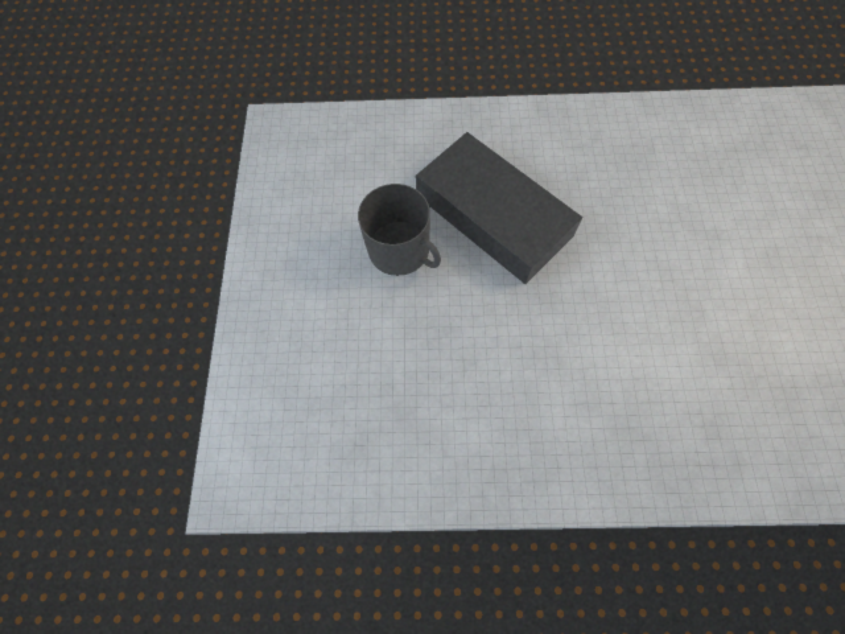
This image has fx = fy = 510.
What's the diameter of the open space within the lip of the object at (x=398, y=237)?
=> around 95 mm
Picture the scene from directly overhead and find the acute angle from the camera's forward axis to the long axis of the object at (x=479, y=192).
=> around 41 deg
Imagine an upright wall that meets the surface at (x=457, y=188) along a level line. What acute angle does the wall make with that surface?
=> around 90 deg
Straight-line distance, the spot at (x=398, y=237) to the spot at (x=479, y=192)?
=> around 141 mm
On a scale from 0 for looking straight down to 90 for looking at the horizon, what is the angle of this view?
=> around 22 deg
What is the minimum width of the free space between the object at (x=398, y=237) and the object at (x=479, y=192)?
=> around 37 mm
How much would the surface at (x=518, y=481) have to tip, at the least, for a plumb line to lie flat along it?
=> around 90 deg
